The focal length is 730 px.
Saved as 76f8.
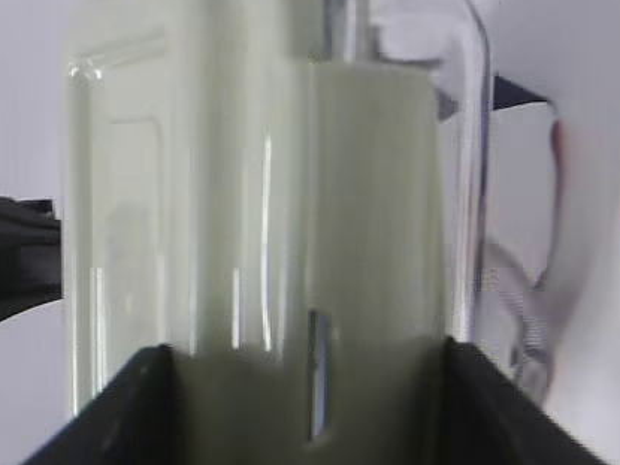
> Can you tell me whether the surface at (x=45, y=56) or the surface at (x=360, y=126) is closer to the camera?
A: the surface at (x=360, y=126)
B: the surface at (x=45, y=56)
A
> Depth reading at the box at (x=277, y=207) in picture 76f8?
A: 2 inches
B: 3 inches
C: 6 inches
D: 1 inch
B
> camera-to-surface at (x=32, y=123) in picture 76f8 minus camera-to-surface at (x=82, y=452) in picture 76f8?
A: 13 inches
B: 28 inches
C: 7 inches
B
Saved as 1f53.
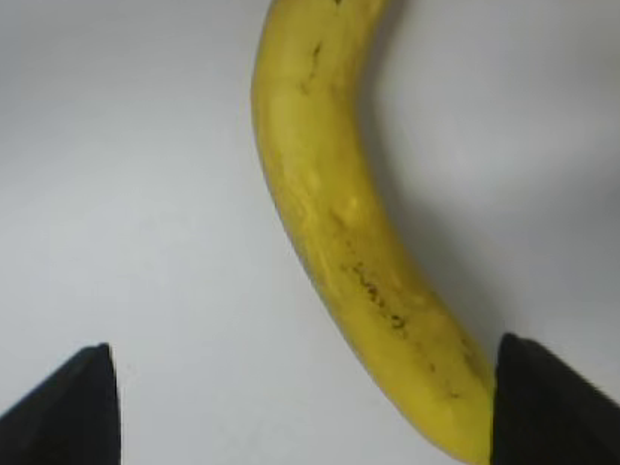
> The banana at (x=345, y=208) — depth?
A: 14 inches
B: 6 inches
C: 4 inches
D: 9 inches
D
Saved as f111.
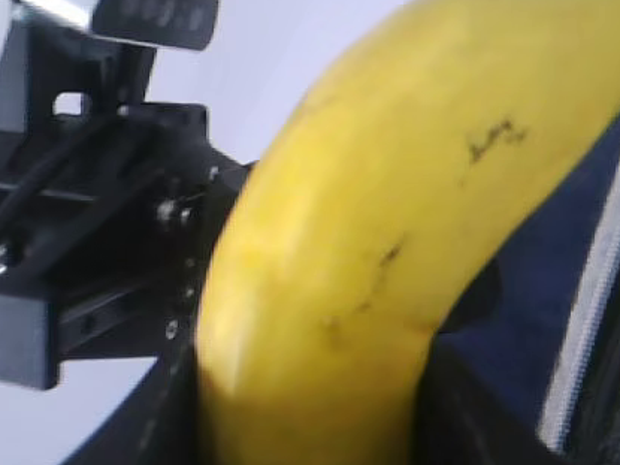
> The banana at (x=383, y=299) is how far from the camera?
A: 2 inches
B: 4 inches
B
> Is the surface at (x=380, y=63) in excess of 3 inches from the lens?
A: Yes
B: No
A
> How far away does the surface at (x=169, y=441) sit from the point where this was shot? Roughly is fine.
4 inches
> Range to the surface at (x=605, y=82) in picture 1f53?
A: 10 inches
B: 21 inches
A
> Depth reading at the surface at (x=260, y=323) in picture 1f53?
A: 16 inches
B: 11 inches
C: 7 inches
B
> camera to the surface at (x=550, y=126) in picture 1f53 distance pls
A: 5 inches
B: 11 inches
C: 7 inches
B
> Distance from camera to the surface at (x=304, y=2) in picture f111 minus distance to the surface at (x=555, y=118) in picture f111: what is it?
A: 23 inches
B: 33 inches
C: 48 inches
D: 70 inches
A
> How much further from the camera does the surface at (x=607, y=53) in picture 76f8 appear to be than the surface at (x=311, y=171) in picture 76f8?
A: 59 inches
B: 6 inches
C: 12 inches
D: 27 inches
C
